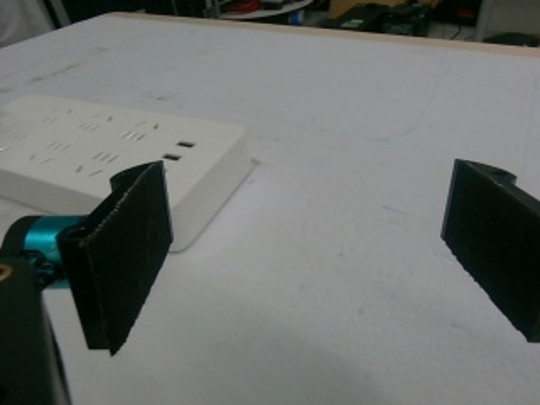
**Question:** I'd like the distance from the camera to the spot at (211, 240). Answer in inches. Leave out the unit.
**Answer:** 8.0

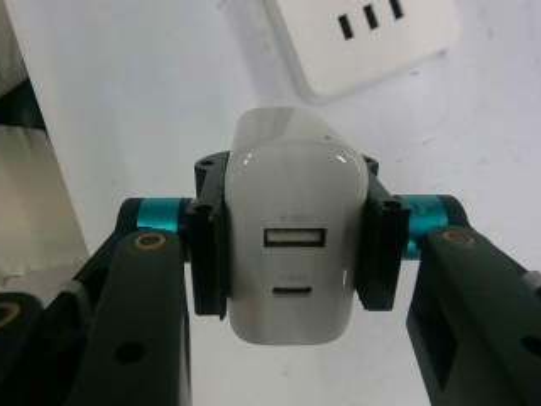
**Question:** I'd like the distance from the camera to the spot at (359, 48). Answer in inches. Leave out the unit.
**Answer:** 7.7

